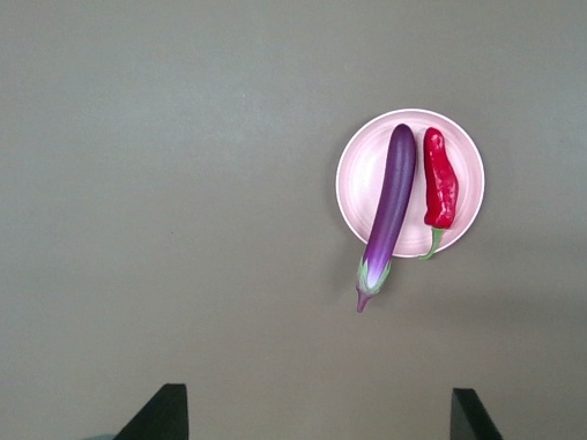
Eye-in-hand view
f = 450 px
[INFO] TCP to the eggplant along tool axis: 0.413 m
[INFO] L/R of the eggplant w.r.t. gripper: Right
